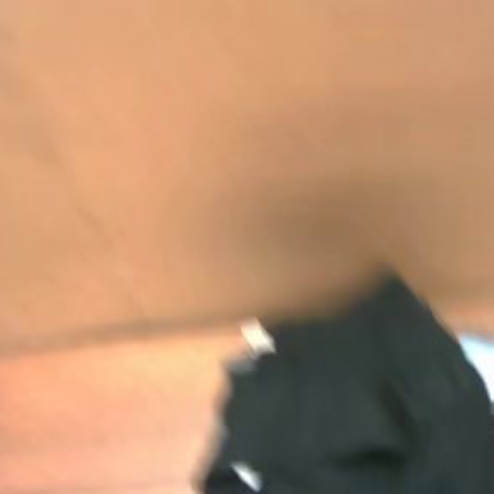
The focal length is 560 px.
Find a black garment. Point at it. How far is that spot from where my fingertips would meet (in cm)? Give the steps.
Where the fingertips would meet: pixel (234, 387), depth: about 9.5 cm
Black garment: pixel (356, 411), depth: about 40.1 cm
Forward = object depth - fingertip depth = 40.1 - 9.5 = 30.6 cm
Right of the fingertips: about 8.7 cm
Down from the fingertips: about 13.0 cm
Total distance = sqrt(forward^2 + right^2 + down^2) = sqrt(30.6^2 + 8.7^2 + 13.0^2) = 34.4 cm
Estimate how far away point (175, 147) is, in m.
0.46
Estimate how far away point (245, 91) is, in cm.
41.6
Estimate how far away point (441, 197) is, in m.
0.52
